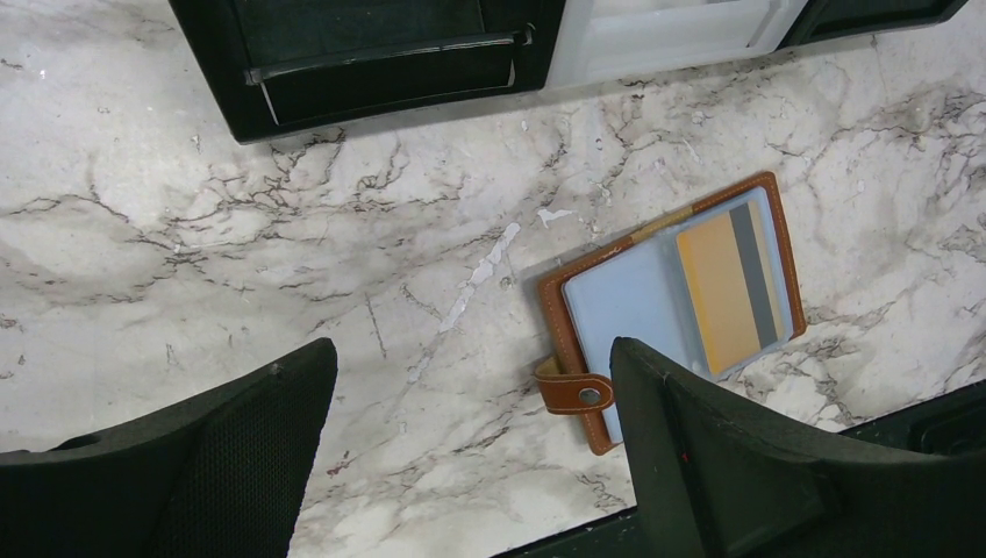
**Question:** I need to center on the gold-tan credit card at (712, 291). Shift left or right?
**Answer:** Right.

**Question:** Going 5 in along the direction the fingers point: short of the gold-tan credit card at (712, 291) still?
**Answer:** Nope.

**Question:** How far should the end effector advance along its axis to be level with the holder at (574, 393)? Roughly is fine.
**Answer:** 0.03 m.

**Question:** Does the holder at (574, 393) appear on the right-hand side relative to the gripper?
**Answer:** Yep.

